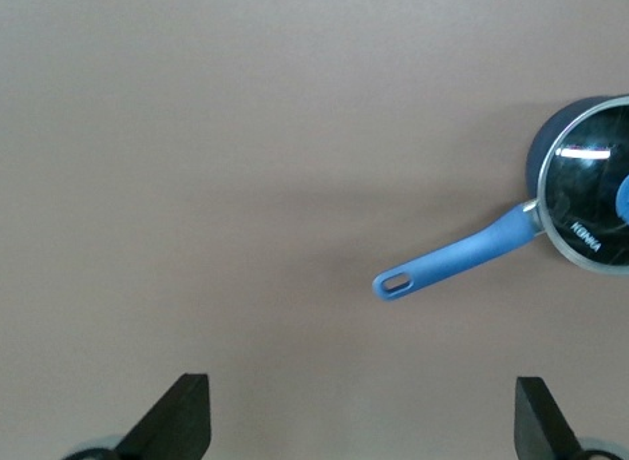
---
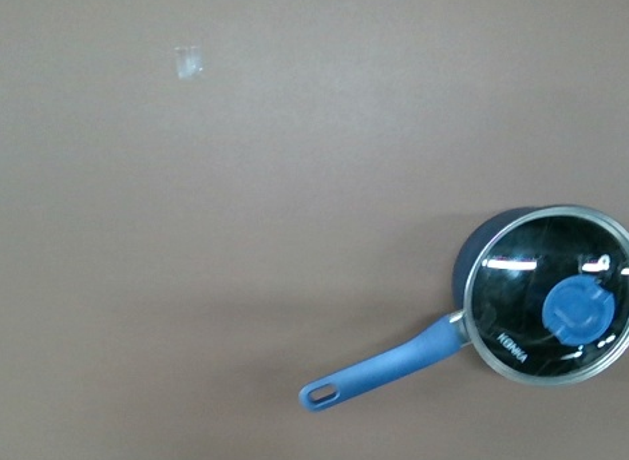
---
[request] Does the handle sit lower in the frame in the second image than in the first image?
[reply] yes
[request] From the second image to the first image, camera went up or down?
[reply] down
